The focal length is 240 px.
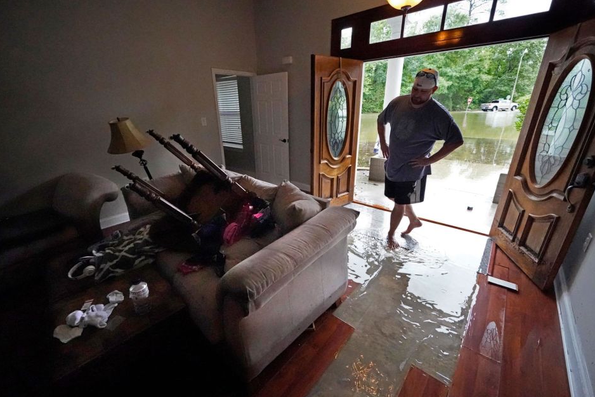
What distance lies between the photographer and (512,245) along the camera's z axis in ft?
7.16

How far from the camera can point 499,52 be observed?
594 centimetres

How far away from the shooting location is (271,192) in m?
1.82

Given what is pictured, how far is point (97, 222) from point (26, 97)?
4.73ft

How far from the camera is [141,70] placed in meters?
2.76

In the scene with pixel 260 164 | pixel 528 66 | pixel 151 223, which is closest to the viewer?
pixel 151 223

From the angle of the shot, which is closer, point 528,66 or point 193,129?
point 193,129

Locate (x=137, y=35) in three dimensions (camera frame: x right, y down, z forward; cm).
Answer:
(-188, -191, 266)

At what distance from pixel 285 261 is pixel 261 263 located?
12cm

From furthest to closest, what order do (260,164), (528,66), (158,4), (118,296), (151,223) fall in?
(528,66)
(260,164)
(158,4)
(151,223)
(118,296)

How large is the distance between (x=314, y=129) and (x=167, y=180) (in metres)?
1.65

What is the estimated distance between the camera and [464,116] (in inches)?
258

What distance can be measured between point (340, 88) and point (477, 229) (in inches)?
89.2

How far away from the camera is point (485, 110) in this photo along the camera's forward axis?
6.26m

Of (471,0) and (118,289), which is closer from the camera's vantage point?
(118,289)

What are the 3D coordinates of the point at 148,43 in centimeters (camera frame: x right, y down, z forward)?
(-181, -187, 275)

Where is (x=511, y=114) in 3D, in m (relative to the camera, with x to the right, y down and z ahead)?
(4.99, -2.00, 5.72)

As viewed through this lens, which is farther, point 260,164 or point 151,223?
point 260,164

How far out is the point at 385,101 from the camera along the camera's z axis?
4726mm

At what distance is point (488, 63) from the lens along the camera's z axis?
242 inches

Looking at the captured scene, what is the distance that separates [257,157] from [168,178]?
2.27 m

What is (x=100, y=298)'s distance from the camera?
1.22 m

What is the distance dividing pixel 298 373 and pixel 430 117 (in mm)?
2030
